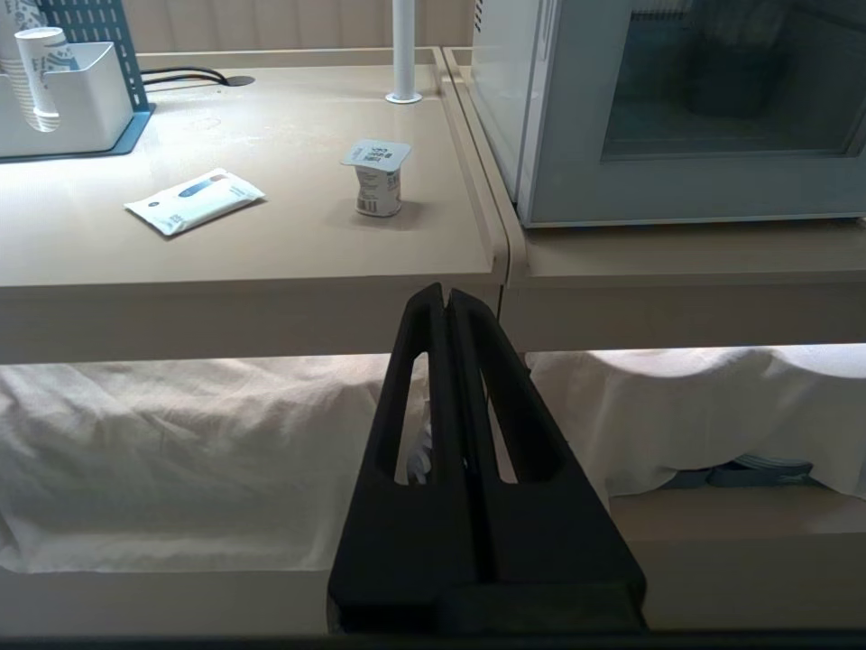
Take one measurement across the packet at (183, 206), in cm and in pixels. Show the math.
Real span ≈ 12.1 cm
Endpoints: (146, 221), (247, 181)
Span in the image = √((247 − 146)² + (221 − 181)²) = 109 px
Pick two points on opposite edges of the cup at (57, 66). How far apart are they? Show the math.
Real span ≈ 5.9 cm
Endpoints: (26, 75), (76, 61)
Span in the image = √((76 − 26)² + (75 − 61)²) = 52 px
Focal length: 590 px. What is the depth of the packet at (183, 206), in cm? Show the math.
Distance = focal length × real span / span in the image = 590 × 12.1 / 109 = 65.5 cm
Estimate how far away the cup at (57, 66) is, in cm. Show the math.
Distance = focal length × real span / span in the image = 590 × 5.9 / 52 = 66.9 cm
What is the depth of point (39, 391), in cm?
86.3
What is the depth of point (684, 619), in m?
1.053
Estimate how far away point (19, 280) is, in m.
0.543
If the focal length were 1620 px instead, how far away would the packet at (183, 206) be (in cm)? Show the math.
Distance = focal length × real span / span in the image = 1620 × 12.1 / 109 = 179.8 cm
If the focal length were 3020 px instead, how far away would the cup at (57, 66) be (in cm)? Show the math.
Distance = focal length × real span / span in the image = 3020 × 5.9 / 52 = 342.7 cm
